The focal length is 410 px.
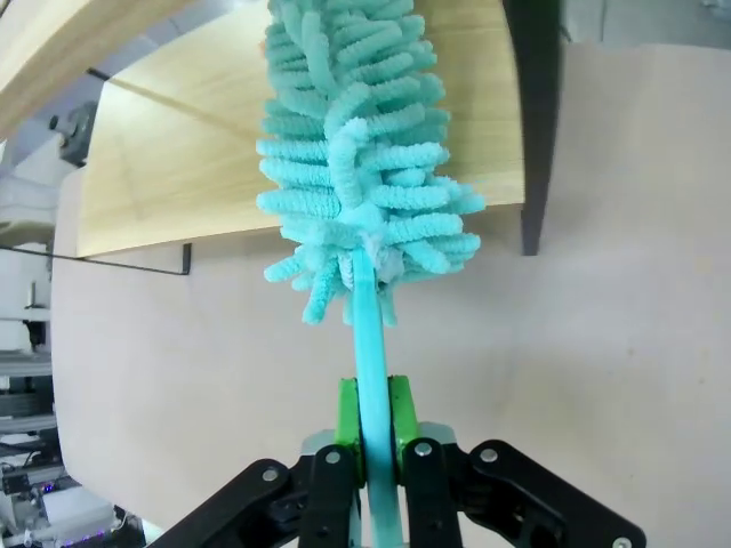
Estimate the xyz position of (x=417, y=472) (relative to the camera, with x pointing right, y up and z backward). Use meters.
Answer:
(0.014, -0.052, -0.104)

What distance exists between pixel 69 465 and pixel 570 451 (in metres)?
0.844

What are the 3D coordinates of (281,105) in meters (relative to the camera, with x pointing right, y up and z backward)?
(-0.037, 0.077, -0.167)

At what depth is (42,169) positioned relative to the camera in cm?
167.8

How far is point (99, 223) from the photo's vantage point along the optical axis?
0.321 metres

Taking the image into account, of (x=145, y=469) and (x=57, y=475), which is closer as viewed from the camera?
(x=145, y=469)

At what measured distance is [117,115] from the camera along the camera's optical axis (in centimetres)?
32.9

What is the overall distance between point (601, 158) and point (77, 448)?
90.2 cm

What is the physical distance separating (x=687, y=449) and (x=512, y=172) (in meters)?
0.311

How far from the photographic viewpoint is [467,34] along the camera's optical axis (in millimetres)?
209

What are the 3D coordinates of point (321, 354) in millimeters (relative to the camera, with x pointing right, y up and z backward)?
(-45, -74, -408)

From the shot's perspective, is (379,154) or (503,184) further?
(503,184)

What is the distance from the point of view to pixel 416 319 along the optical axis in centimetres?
37.5

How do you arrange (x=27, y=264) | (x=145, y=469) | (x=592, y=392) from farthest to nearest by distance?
(x=27, y=264) > (x=145, y=469) > (x=592, y=392)

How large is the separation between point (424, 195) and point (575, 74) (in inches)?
12.11

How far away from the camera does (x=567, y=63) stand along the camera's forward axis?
336 mm

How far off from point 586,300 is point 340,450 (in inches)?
11.28

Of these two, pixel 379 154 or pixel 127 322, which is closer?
pixel 379 154

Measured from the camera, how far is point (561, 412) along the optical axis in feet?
1.049

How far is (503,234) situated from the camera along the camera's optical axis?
35.2cm

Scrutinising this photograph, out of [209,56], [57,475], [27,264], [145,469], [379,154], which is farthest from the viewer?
[27,264]

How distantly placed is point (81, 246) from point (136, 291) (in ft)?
0.676

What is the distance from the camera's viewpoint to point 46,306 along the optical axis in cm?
223.0
